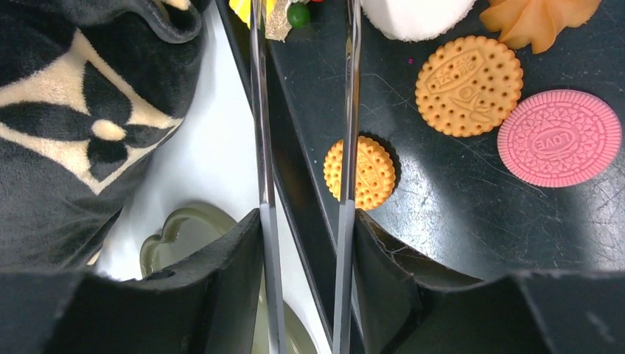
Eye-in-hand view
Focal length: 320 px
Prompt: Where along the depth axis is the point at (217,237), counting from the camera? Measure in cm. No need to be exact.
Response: 33

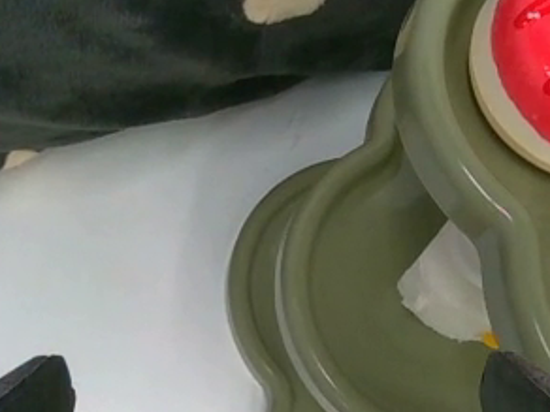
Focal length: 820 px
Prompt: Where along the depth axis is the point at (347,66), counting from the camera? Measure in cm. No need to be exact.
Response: 46

